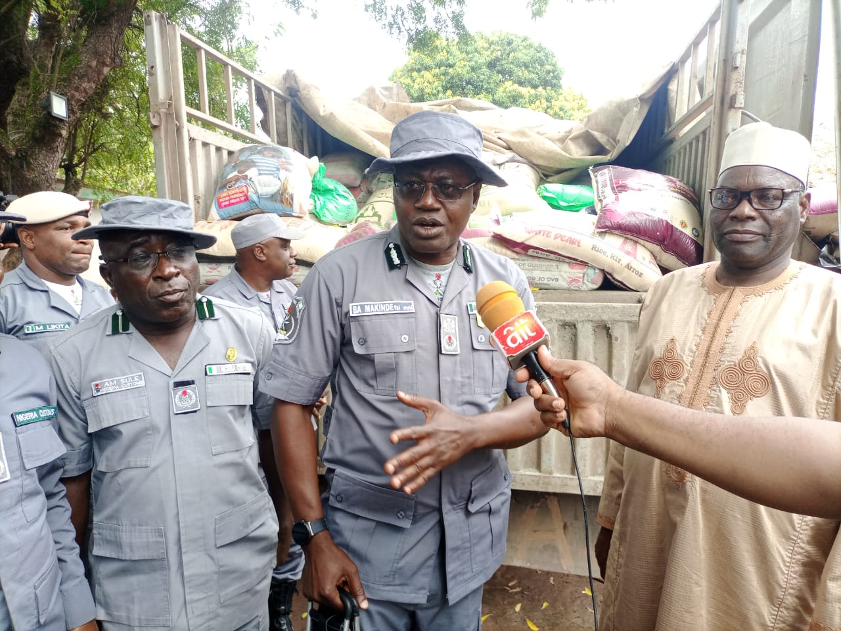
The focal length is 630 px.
how wide would u say the grey uniform shirt at pixel <366, 373> is
45.7 cm.

I'm trying to tell which is farther from the camera, the grey uniform shirt at pixel <366, 373> or the customs officer in grey uniform at pixel <261, 267>.
The customs officer in grey uniform.

Compute the real length of the black-framed eyeglasses at pixel <751, 197>.
16.3 cm.

For this image, determine the depth of the white rice sack at pixel <581, 246>.
187.7 cm.

Say the depth of the white embroidered cap at pixel <767, 150>.
111.0 cm.

